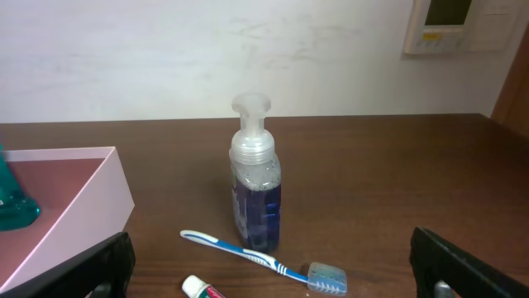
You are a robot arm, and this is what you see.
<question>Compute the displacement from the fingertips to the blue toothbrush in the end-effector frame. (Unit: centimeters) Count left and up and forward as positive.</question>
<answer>[-5.9, -14.4, 10.3]</answer>
